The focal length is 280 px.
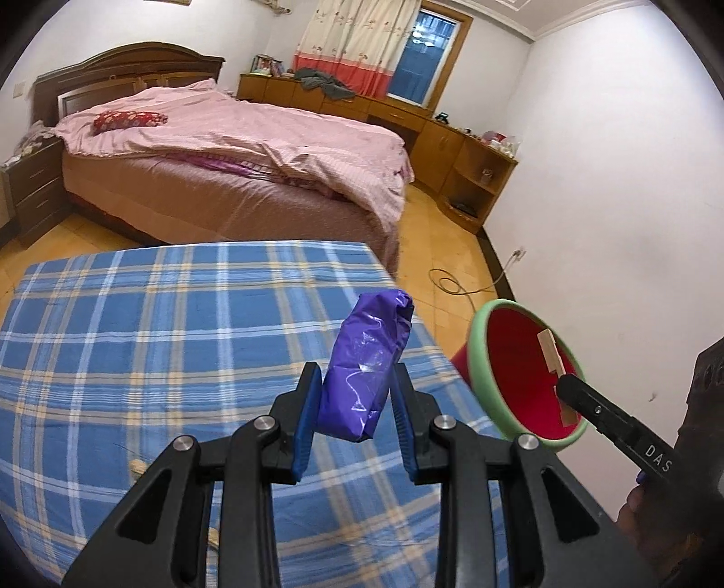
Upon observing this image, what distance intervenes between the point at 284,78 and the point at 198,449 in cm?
360.7

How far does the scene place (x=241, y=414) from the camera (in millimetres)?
196

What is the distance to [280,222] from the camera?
2.614ft

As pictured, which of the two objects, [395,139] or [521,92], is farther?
[521,92]

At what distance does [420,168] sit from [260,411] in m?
3.02

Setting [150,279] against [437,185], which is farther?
[437,185]

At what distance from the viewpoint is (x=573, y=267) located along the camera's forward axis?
40.24 inches

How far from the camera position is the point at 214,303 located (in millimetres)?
267

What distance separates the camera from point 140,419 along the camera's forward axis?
15.5 cm

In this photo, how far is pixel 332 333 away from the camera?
28.8 cm

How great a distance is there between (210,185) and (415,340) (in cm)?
81.4

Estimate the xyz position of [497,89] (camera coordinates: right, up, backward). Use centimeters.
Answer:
(161.7, 244.7, -225.4)

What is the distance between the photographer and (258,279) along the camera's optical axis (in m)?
0.31

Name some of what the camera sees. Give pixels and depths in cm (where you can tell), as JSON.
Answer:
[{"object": "cable", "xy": [457, 283]}, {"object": "crumpled purple plastic bag", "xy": [369, 367], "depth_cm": 11.6}, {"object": "blue plaid table", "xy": [159, 344], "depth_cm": 20.9}]

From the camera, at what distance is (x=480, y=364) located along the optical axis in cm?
29.2

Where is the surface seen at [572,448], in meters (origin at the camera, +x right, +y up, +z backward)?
(0.779, -0.546, -0.677)

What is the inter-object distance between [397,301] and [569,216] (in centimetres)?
154.2

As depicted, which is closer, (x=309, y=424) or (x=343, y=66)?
(x=309, y=424)
